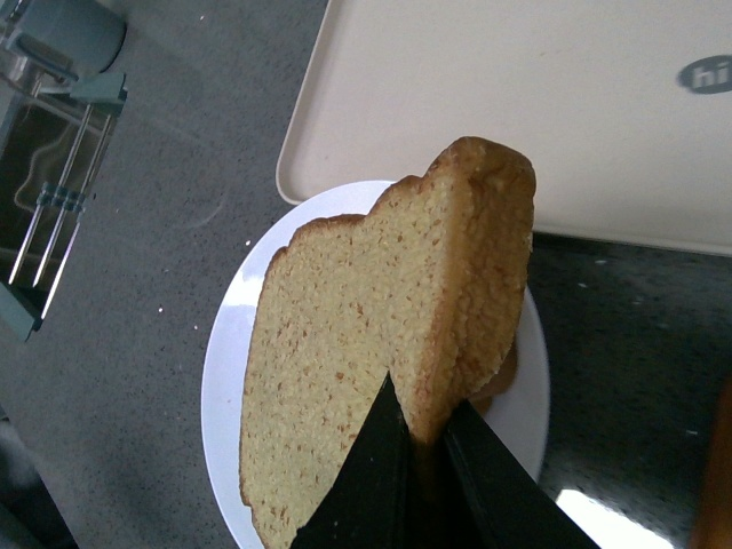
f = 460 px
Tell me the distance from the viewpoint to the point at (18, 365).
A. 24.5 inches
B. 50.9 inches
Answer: A
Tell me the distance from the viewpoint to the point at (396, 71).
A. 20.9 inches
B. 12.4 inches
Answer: B
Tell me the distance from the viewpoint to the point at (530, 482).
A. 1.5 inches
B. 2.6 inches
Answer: B
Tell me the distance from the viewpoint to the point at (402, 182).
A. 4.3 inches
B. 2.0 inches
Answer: A
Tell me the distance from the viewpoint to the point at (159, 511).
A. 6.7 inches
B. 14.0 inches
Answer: B
